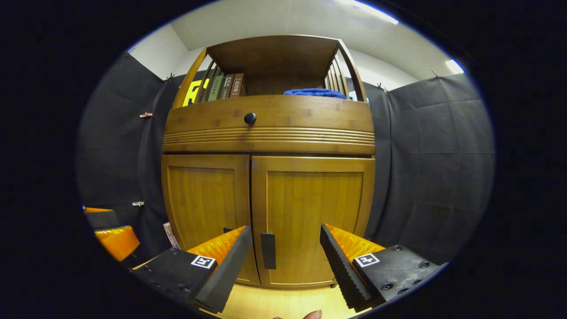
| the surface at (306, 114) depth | 0.294 metres |
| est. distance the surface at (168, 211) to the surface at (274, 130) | 0.389 metres |
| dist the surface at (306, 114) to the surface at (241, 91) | 0.463 metres |
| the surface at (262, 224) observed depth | 0.284 metres |
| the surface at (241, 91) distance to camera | 0.576 metres |
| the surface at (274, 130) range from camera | 0.292 metres |
